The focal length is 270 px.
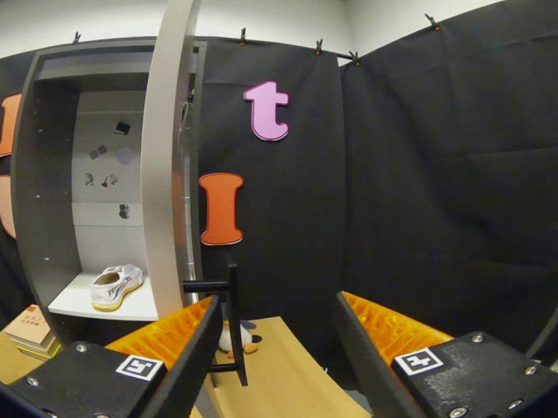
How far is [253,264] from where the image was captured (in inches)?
42.50

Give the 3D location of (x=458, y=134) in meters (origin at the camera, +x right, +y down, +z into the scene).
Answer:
(0.584, -0.264, 0.701)

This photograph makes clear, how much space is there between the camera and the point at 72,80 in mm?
398

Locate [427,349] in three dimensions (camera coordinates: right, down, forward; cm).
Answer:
(5.4, 6.1, 7.5)

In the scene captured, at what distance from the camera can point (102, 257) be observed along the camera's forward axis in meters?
0.658

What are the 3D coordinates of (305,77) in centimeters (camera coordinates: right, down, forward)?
(12.6, -69.6, 110.4)

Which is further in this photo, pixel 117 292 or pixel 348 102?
pixel 348 102

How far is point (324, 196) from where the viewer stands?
1159 millimetres

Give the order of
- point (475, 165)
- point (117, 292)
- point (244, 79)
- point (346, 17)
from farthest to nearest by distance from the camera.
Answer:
point (346, 17)
point (244, 79)
point (475, 165)
point (117, 292)

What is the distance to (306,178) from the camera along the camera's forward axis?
1.127 meters

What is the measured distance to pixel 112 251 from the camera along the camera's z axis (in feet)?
2.195

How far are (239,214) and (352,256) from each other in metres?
0.556

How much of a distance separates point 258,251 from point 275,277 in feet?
0.513

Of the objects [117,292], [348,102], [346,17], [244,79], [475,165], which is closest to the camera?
[117,292]

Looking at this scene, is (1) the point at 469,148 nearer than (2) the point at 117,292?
No

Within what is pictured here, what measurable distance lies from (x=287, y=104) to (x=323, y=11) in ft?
4.248

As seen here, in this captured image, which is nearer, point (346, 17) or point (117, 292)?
point (117, 292)

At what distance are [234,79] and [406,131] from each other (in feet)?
2.404

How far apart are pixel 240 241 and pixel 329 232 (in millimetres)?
394

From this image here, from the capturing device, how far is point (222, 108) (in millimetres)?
972

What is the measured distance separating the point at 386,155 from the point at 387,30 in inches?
43.31

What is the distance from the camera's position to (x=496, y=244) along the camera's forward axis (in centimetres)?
59.5

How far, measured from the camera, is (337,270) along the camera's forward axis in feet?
3.949
